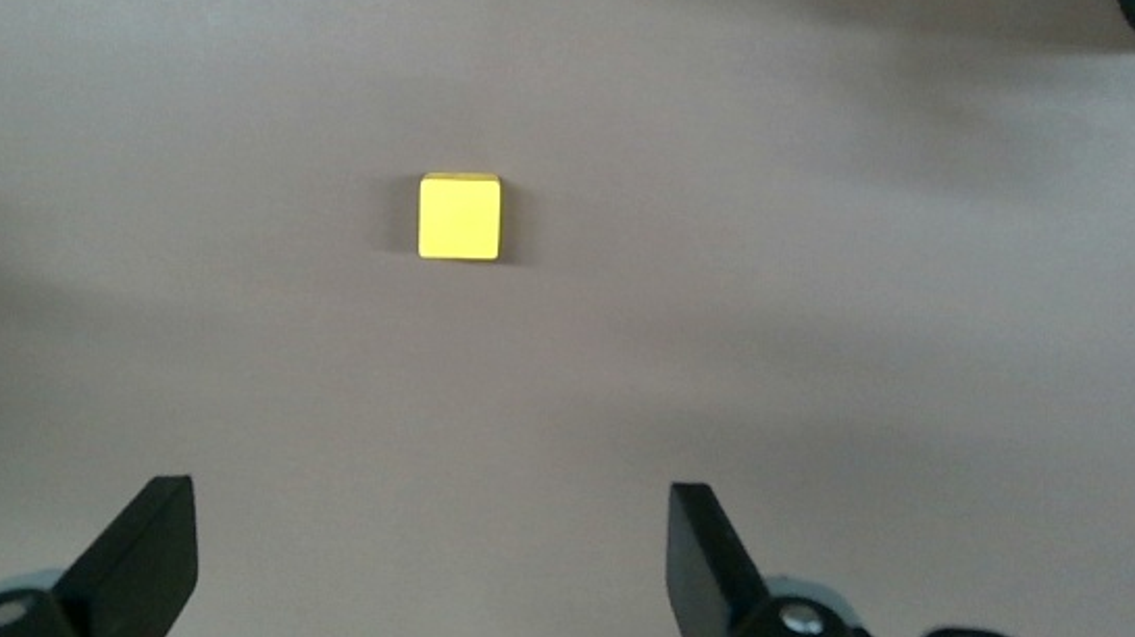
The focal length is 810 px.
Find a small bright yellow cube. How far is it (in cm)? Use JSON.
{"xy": [461, 205], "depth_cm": 49.5}
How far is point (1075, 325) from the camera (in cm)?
54.2
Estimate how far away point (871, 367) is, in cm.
55.0
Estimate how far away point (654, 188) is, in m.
0.538
